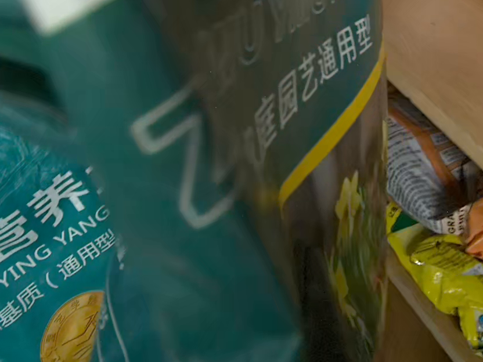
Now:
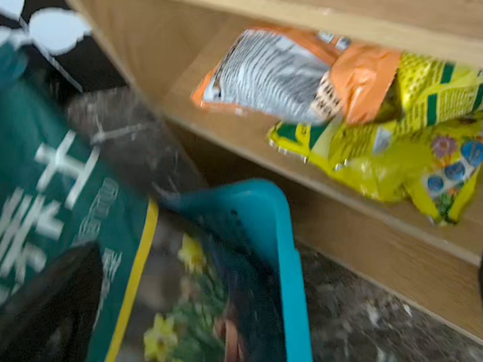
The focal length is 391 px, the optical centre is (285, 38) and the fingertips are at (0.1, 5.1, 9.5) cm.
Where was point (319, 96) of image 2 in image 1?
[453, 217]
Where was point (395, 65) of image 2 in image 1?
out of view
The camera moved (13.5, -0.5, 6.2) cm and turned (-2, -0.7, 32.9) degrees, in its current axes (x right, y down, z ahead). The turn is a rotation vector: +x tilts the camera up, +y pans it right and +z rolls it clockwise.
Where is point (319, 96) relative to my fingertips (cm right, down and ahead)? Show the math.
Same point in image 1: (453, 217)
Lens distortion: small
Corrected for the turn = (453, 217) rotated by (2, 0.7, -32.9) degrees = (523, 83)
Parallax in x = 523 - 319 = 204 px
Pixels from centre = 523 - 285 = 238 px
Depth = (focal length * move right - pixels from centre * move ahead) / parallax = (391 * 13.5 - 238 * 6.2) / 204 = (5278.5 - 1475.6) / 204 = 3802.9 / 204 = 18.6 cm
Right of the camera ~ 1.6 cm
Down from the camera ~ 2.5 cm
From the fingertips = (right, down, depth) - fingertips = (1.6, 2.5, 18.6) - (0.1, 5.1, 9.5) = (1.5, -2.6, 9.1) cm
If I closed now, would that point be between the fingertips? no
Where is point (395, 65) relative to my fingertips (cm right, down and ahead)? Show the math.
Same point in image 1: out of view, so can't triangulate
Depth ~ 19.2 cm
Right of the camera = (x - centre x) * depth / focal length = (395 - 285) * 19.2 / 391 = 5.4 cm
Down from the camera = (y - centre y) * depth / focal length = (65 - 38) * 19.2 / 391 = 1.3 cm
From the fingertips = (right, down, depth) - fingertips = (5.4, 1.3, 19.2) - (0.1, 5.1, 9.5) = (5.3, -3.8, 9.7) cm
If I closed now, would that point be between the fingertips? no
